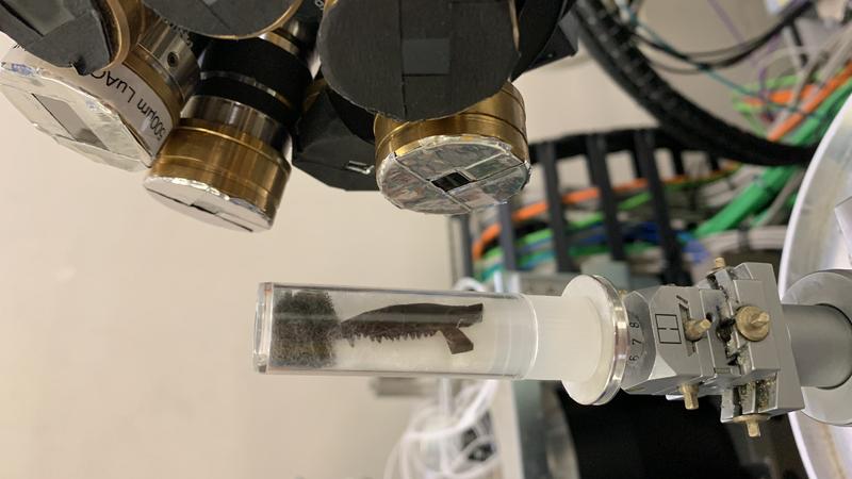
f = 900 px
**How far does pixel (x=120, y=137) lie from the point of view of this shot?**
28.2cm

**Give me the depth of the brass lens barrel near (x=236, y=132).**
30.2cm

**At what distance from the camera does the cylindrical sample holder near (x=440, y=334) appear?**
27.7cm

